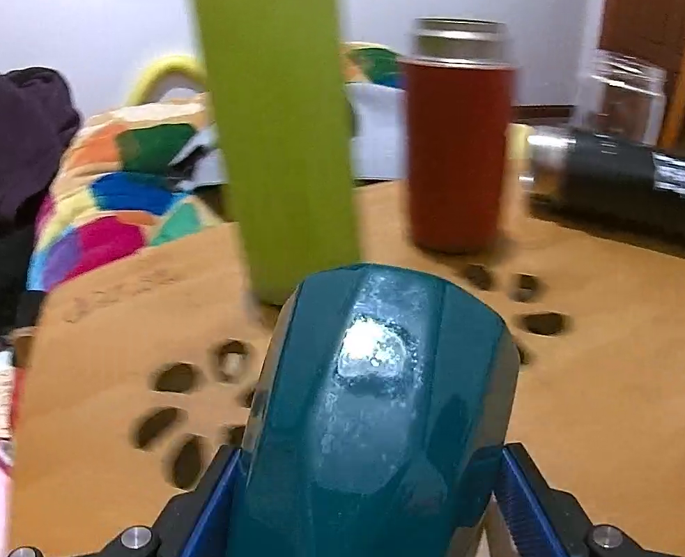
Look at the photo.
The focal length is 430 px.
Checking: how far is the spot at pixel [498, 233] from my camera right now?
243 mm
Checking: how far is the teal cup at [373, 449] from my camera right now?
80 mm
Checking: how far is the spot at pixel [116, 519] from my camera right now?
130 mm
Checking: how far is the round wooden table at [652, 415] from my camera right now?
140 mm
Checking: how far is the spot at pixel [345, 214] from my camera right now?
197 mm
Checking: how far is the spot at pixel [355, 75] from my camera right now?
820 mm
